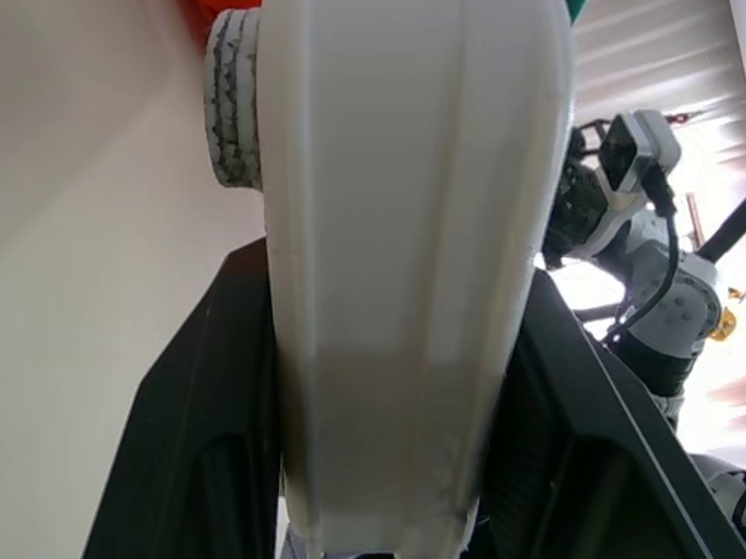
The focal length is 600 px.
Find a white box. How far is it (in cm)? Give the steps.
Position in the image: (410, 223)
Endpoints: (267, 228), (543, 235)
Span in pixels = sqrt((543 - 267)**2 + (235 - 228)**2) = 276 px
Actual span ~ 2.6 cm
Depth = focal length * actual span / span in pixels = 600 * 2.6 / 276 = 5.7 cm
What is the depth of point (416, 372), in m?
0.061
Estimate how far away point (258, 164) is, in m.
0.065
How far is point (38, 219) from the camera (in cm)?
15.7
